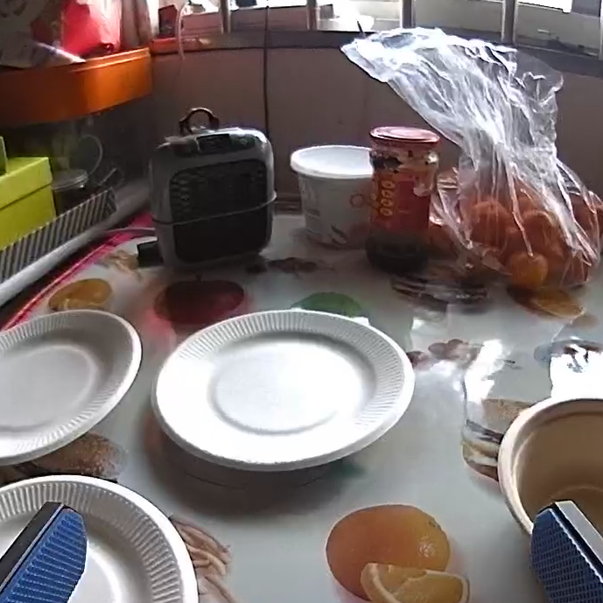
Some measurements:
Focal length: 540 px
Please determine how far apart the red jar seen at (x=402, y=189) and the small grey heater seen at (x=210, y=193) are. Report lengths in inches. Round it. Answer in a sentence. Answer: They're about 7 inches apart.
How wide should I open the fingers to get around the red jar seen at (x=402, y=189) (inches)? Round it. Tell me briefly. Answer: About 2 inches, judging by the image.
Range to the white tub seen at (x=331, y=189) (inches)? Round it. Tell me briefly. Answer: About 21 inches.
